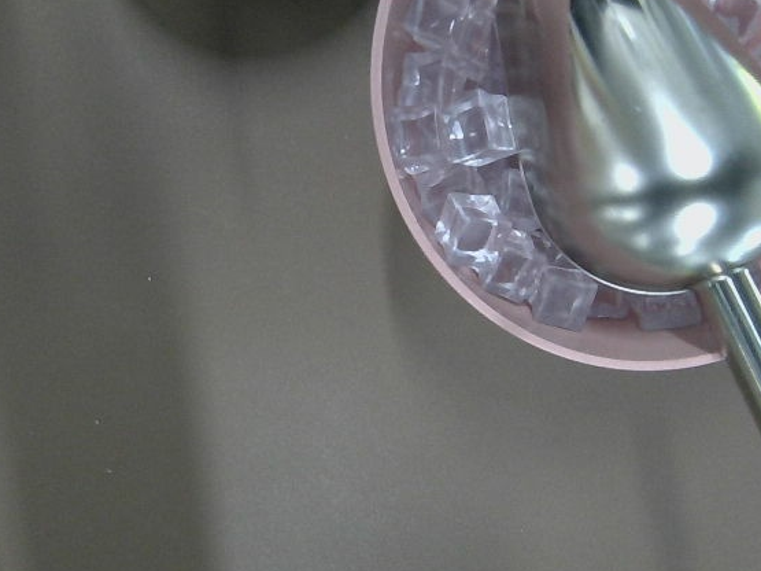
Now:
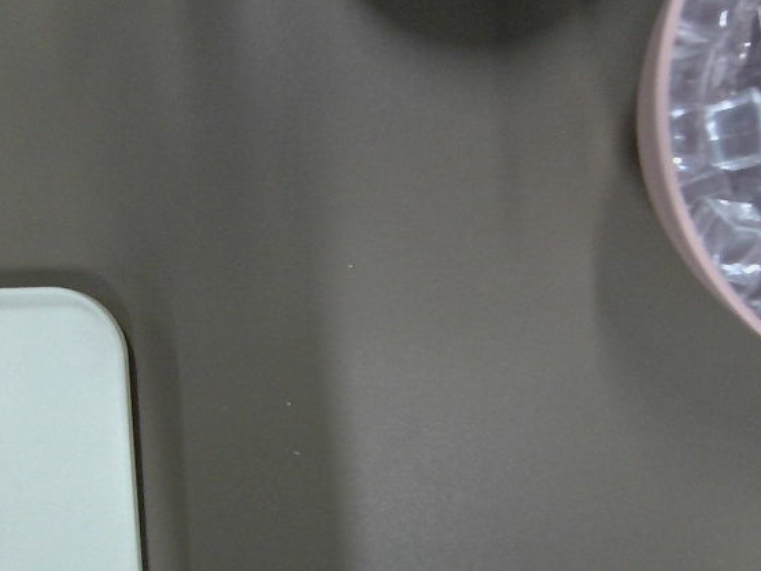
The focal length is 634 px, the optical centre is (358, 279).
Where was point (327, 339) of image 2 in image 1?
[129, 352]
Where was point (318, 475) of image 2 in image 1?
[131, 490]
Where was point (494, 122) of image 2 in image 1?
[279, 129]
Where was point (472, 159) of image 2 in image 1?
[261, 166]
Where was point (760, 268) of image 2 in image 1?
[497, 254]
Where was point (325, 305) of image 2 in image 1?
[125, 317]
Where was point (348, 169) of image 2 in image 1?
[139, 180]
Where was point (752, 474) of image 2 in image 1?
[543, 446]
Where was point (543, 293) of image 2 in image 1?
[339, 291]
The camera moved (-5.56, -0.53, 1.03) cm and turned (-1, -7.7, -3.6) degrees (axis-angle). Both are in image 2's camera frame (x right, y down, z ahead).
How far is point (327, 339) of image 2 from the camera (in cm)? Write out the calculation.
In image 1: (129, 352)
Lens distortion: small
Corrected for the turn = (129, 352) rotated by (1, 7.7, 3.6) degrees = (218, 327)
Shift in x = 218 - 327 = -109 px
Pixels from centre = 218 - 358 = -140 px
Depth = (focal length * move right - pixels from centre * move ahead) / shift = (634 * (-5.56) - (-140) * 1.03) / (-109) = (-3525.04 - (-144.2)) / (-109) = -3380.84 / (-109) = 31.0 cm
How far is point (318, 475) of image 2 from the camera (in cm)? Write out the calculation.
In image 1: (131, 490)
Lens distortion: small
Corrected for the turn = (131, 490) rotated by (1, 7.7, 3.6) degrees = (212, 459)
Shift in x = 212 - 318 = -106 px
Pixels from centre = 212 - 358 = -146 px
Depth = (focal length * move right - pixels from centre * move ahead) / shift = (634 * (-5.56) - (-146) * 1.03) / (-106) = (-3525.04 - (-150.38)) / (-106) = -3374.66 / (-106) = 31.8 cm
